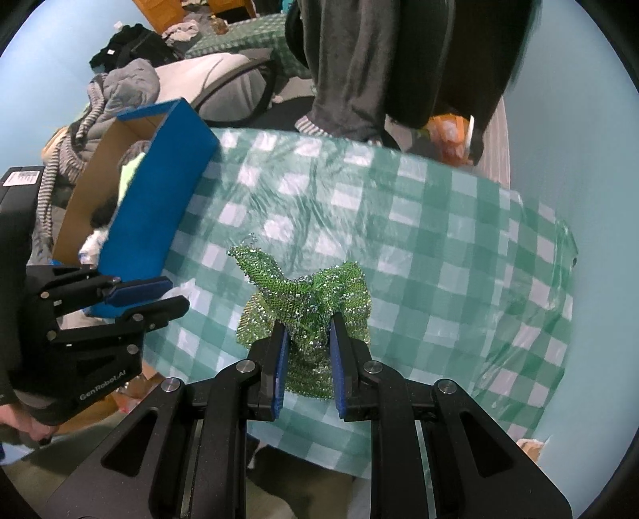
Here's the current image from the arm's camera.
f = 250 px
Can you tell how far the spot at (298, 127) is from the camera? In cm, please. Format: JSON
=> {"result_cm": 59}
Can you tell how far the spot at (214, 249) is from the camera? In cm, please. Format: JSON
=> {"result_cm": 30}
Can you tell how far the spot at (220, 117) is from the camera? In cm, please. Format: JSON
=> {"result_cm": 97}
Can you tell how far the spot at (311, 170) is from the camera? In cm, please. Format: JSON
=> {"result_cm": 30}
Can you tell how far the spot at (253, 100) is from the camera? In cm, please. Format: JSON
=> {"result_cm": 109}
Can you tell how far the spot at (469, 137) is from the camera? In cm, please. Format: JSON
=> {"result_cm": 57}
